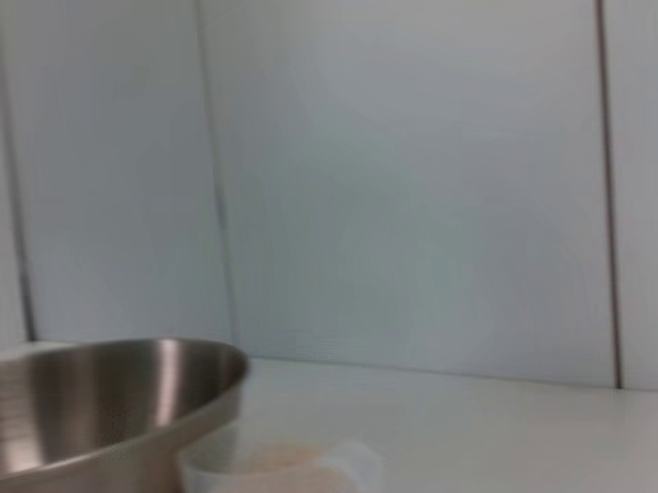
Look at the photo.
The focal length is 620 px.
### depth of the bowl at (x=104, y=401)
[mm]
about 412 mm

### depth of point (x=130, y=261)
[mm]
about 783 mm

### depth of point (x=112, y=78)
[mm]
about 749 mm

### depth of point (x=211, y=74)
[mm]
about 669 mm

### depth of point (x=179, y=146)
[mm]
about 709 mm

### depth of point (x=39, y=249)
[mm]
about 876 mm

